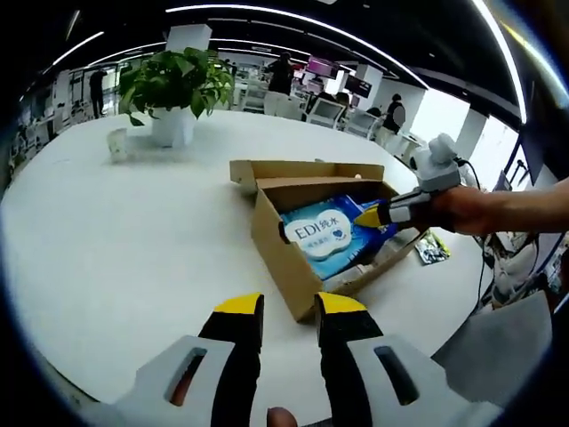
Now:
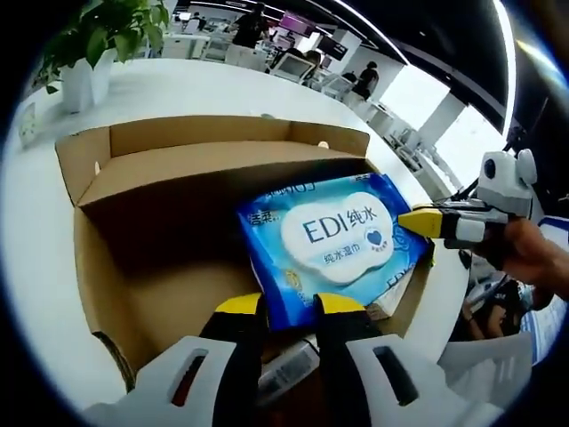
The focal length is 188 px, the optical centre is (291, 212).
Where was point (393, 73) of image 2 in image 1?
[417, 100]
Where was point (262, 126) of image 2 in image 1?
[319, 167]
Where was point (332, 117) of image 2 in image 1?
[364, 156]
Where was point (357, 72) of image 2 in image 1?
[384, 107]
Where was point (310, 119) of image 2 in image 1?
[348, 160]
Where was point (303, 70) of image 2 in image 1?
[336, 113]
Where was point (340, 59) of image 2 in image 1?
[366, 96]
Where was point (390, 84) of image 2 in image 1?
[417, 112]
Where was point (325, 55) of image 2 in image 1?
[353, 94]
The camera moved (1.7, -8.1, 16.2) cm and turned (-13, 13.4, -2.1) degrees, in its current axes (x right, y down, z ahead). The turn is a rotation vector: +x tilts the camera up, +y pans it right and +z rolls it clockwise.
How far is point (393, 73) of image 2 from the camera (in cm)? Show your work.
Same point in image 1: (417, 100)
Lens distortion: too large to triangulate
Depth ≈ 380.1 cm
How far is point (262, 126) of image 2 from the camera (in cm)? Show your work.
Same point in image 1: (319, 167)
Lens distortion: too large to triangulate
Depth ≈ 27.8 cm
